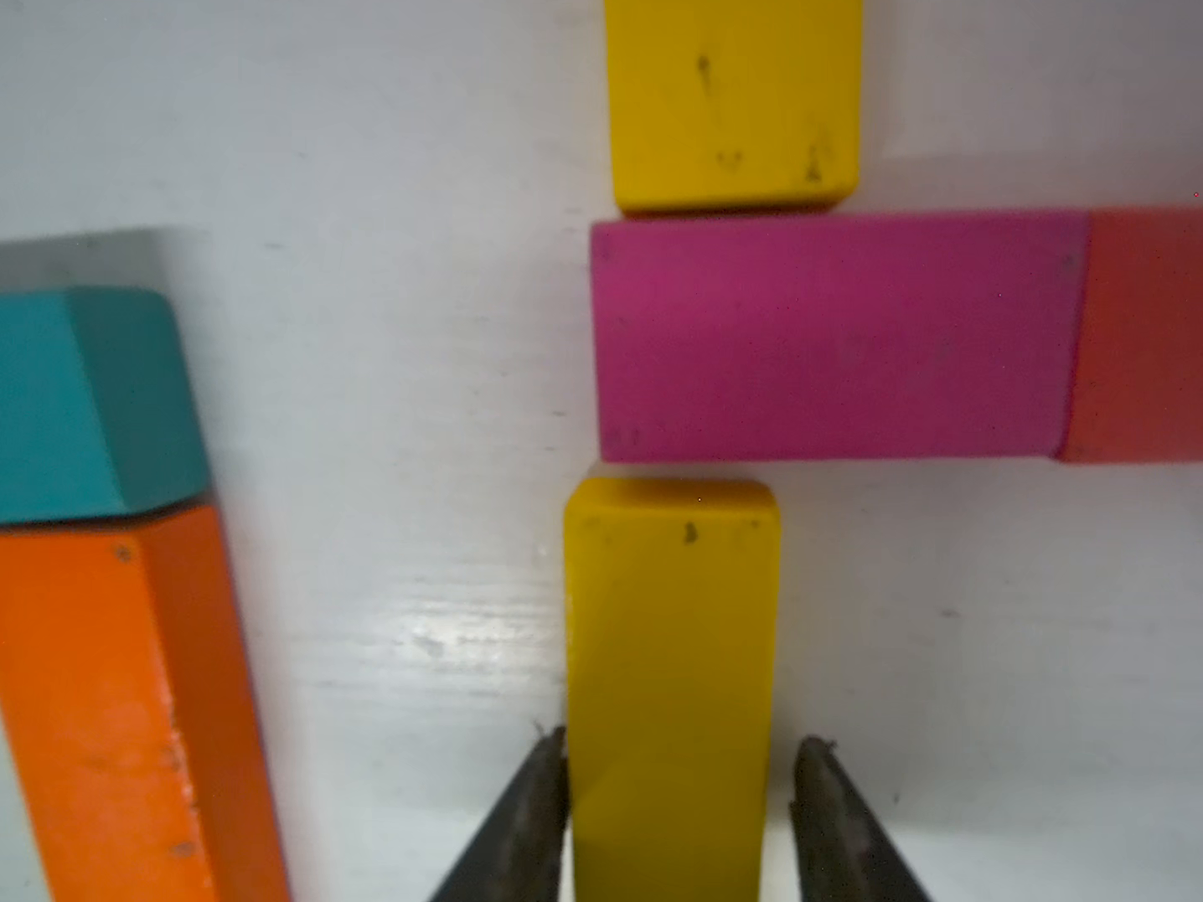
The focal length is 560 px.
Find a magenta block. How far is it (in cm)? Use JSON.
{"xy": [792, 337], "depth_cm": 7.2}
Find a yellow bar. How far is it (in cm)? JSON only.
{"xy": [669, 543], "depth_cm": 7.8}
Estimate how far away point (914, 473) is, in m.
0.090
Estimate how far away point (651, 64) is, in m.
0.067
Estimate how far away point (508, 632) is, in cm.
9.8
